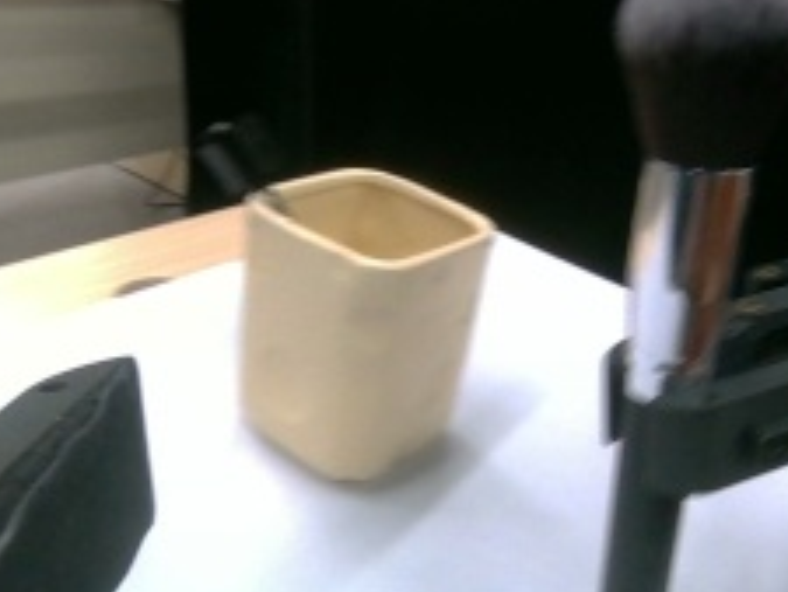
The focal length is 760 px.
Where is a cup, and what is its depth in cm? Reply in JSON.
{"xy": [404, 285], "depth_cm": 27.4}
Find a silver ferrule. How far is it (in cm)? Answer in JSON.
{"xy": [691, 201], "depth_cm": 14.6}
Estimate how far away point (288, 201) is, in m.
0.32
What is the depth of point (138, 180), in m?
1.94
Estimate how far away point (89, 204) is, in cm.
186.3
